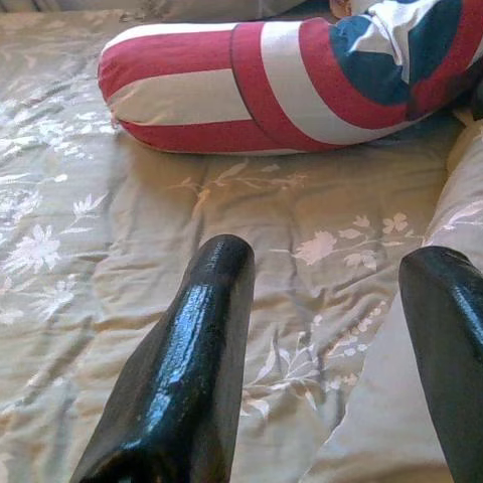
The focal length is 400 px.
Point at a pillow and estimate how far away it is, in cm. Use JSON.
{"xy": [314, 85], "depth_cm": 59.8}
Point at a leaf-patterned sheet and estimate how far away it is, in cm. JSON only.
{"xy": [91, 220], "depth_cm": 62.6}
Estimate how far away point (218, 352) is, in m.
0.062
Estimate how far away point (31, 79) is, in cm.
90.4
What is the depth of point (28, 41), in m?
1.023
